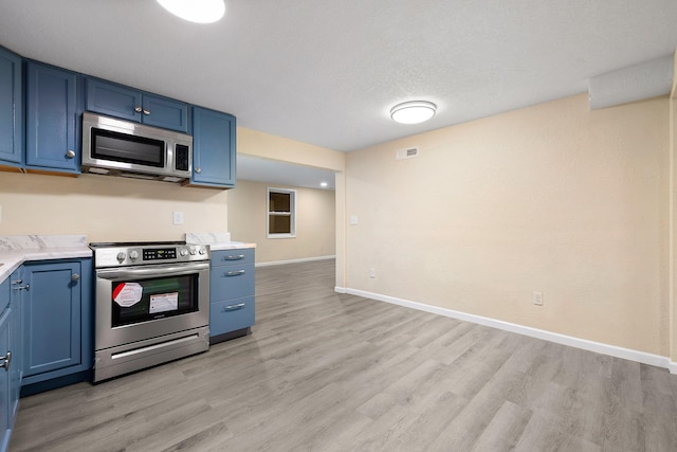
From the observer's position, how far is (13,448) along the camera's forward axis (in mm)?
1458

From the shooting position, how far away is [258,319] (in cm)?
348

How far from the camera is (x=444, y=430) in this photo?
1604 millimetres

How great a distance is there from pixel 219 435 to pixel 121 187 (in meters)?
2.35

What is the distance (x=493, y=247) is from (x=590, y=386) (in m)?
1.51

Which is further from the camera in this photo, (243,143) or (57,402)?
(243,143)

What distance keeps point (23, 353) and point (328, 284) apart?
13.5ft

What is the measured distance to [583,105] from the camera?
8.71 feet

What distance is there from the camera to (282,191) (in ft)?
27.6

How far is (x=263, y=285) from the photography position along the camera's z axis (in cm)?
541

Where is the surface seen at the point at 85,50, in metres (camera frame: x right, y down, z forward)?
(-1.77, -1.23, 2.01)

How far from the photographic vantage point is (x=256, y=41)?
1933 millimetres

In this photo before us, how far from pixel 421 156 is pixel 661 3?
2.38 m

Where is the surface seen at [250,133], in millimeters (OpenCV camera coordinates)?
(-1116, -1162, 3629)

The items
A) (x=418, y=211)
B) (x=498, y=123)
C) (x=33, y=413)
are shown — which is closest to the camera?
(x=33, y=413)

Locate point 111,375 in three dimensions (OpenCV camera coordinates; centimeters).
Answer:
(-167, 110, 211)

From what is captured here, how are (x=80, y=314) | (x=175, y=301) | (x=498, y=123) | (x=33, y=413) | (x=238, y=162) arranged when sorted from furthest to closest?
(x=238, y=162) > (x=498, y=123) > (x=175, y=301) > (x=80, y=314) > (x=33, y=413)

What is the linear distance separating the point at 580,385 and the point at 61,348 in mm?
3636

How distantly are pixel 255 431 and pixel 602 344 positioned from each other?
2980mm

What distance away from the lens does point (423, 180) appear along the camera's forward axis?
3.86 m

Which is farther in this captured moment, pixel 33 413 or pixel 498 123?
pixel 498 123

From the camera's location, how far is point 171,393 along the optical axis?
1958mm

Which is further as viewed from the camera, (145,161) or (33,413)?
(145,161)
